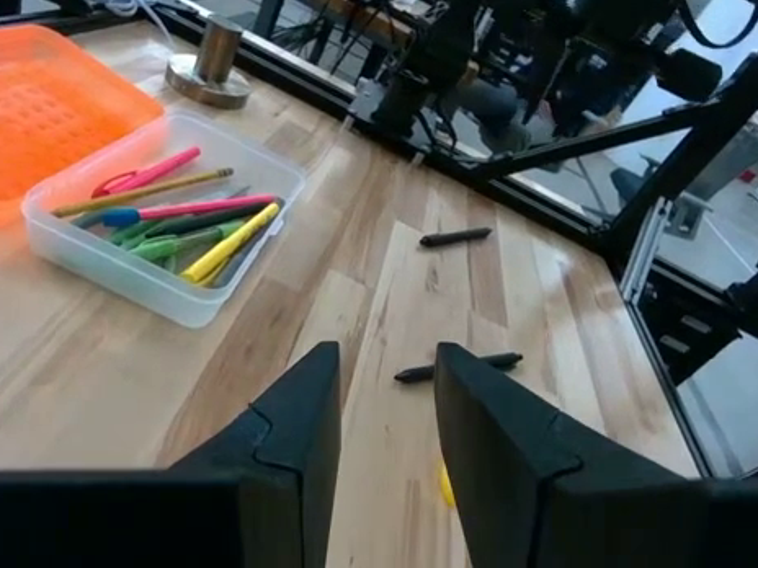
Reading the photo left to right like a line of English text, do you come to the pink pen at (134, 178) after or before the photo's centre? before
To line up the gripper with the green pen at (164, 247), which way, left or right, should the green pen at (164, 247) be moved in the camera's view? right
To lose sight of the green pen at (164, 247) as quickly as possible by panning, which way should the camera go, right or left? right
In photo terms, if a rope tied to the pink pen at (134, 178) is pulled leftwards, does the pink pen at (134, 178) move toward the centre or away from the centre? away from the centre
